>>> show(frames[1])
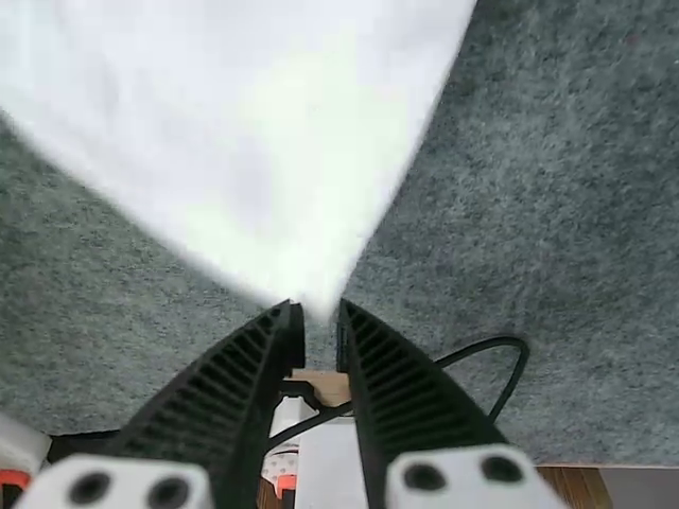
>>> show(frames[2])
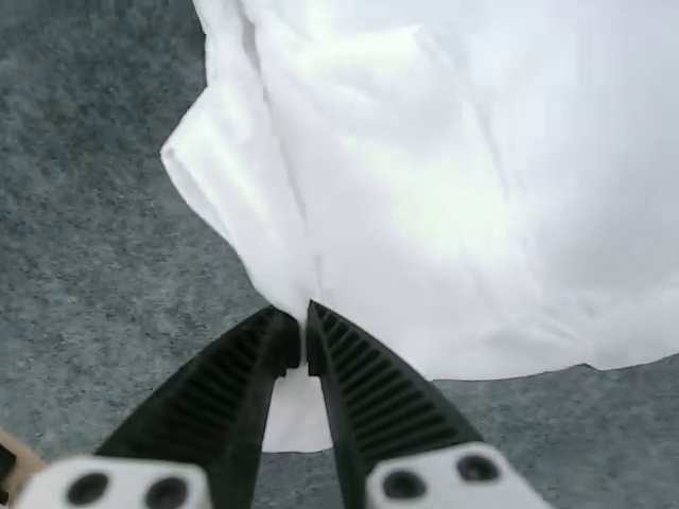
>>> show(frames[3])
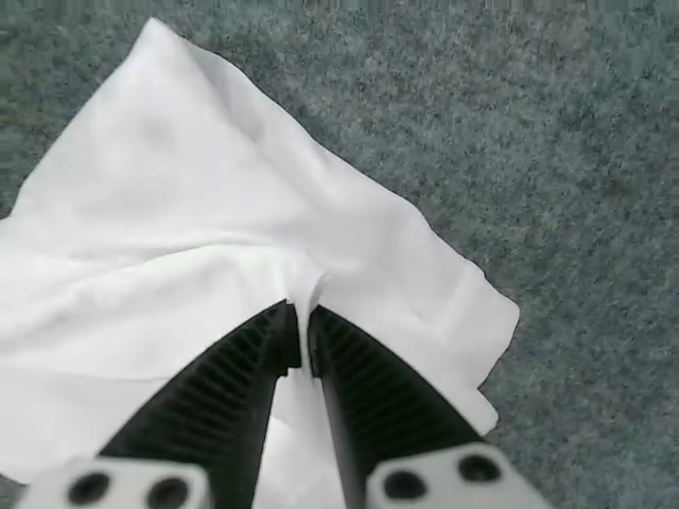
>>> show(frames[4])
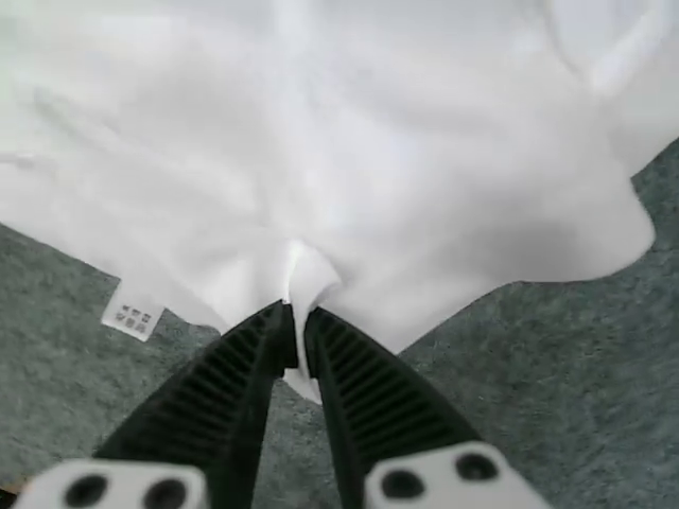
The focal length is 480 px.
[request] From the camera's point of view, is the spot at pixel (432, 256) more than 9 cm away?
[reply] yes
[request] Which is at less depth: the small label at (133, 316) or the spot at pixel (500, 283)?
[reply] spot at pixel (500, 283)
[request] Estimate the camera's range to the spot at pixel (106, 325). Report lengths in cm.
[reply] 19.5
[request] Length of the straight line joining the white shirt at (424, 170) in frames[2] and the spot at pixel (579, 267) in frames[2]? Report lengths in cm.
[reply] 7.2
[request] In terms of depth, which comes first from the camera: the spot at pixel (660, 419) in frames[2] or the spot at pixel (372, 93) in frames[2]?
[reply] spot at pixel (372, 93) in frames[2]
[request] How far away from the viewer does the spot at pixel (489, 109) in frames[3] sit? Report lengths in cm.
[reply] 18.7
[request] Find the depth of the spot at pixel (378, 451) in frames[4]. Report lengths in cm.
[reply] 8.2
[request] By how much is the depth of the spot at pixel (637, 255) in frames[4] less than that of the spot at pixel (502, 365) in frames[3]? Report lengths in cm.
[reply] 4.7
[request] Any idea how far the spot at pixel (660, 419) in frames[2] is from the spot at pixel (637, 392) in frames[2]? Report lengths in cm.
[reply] 2.3
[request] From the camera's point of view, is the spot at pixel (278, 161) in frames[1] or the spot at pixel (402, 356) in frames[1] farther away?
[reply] spot at pixel (278, 161) in frames[1]
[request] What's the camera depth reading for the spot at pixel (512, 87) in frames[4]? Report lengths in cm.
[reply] 12.8
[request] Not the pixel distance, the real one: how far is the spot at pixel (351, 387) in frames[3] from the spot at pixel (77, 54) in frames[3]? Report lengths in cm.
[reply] 15.2
